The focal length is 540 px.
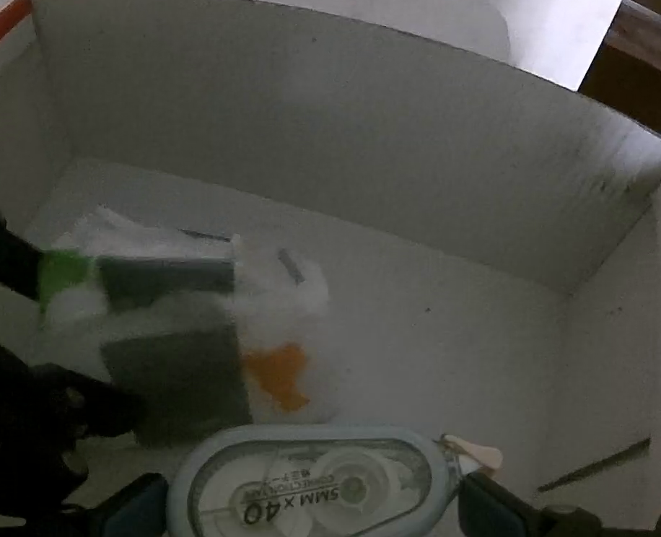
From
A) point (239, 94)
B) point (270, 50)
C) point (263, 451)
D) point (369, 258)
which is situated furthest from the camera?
point (369, 258)

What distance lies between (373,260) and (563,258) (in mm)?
87

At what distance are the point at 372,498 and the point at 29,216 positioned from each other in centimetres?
21.5

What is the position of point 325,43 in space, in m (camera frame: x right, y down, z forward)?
(-0.001, -0.082, 0.184)

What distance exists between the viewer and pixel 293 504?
0.130m

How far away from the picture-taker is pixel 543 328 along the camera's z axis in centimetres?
23.6

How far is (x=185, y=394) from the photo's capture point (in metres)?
0.174

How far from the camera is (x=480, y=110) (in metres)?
0.186

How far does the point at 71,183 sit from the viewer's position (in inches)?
10.21

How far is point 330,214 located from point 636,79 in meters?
2.084

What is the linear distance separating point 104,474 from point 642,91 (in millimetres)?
2170

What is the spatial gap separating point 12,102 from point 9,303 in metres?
0.093

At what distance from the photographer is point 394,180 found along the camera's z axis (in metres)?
0.228

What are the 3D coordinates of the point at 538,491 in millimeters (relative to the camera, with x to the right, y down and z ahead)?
(84, 86, 189)

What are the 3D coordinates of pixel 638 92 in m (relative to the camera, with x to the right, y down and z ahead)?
(1.156, -0.714, 1.735)

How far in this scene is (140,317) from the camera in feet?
0.538

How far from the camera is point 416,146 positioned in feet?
0.688

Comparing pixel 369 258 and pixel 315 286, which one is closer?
pixel 315 286

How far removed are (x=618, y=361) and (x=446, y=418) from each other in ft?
0.244

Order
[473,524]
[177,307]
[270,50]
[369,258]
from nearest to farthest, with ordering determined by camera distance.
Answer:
[473,524] < [177,307] < [270,50] < [369,258]

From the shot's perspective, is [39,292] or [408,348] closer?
[39,292]

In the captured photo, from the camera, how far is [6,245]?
0.169m

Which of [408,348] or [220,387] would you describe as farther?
[408,348]
